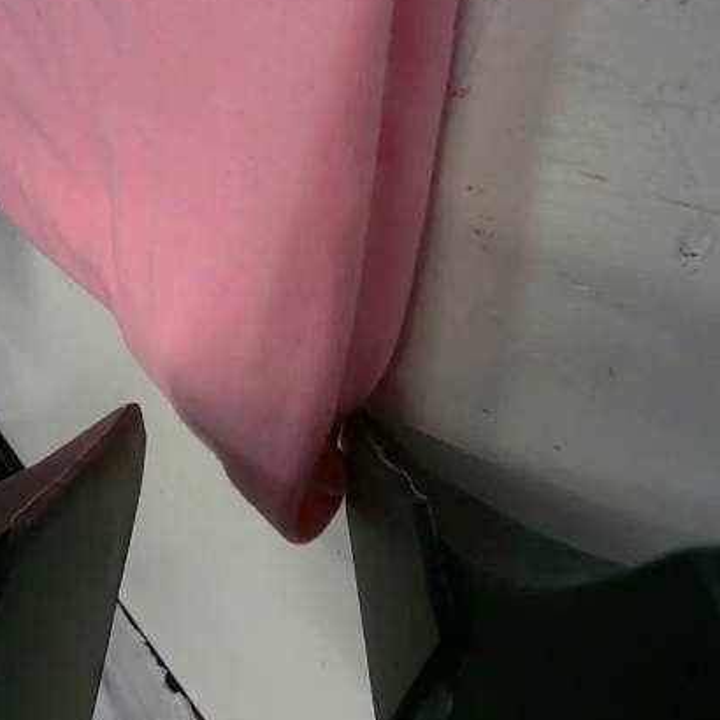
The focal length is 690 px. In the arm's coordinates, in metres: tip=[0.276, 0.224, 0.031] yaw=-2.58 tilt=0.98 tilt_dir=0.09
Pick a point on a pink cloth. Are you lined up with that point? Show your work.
Pink cloth: pixel (204, 93)
Going straight down, the gripper lands at: (243, 425)
Gap right in the picture: about -0.010 m
Gap up in the picture: about 0.067 m
Picture right, in the arm's axes = (cos(yaw), sin(yaw)) = (cos(-2.58), sin(-2.58)) = (-0.846, -0.533)
Picture up, in the arm's axes = (-sin(yaw), cos(yaw)) = (0.533, -0.846)
Move = gap right * picture right + gap up * picture up = -0.010 * (-0.846, -0.533) + 0.067 * (0.533, -0.846) = (0.044, -0.051) m
New position = tip + move = (0.276, 0.224) + (0.044, -0.051) = (0.320, 0.173) m
Distance to move = sqrt(0.044^2 + (-0.051)^2) = 0.067 m
Lined up (within 0.02 m)? 0.067 >= 0.02, so no
